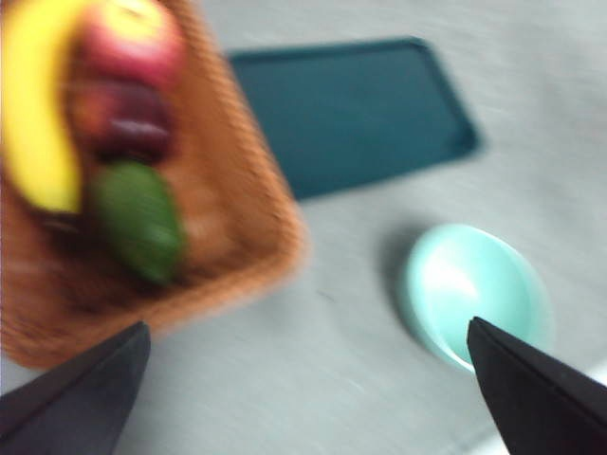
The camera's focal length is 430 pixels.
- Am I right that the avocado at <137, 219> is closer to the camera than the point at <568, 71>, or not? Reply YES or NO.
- YES.
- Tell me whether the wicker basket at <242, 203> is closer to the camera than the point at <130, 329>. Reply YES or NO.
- NO.
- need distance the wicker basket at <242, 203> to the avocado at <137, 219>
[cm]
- Best guess: 8.6 centimeters.
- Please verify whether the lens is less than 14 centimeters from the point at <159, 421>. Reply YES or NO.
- NO.
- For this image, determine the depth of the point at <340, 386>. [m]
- Roughly 0.344 meters from the viewpoint.
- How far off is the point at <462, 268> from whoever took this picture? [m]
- The camera is 0.415 meters from the point at <462, 268>.
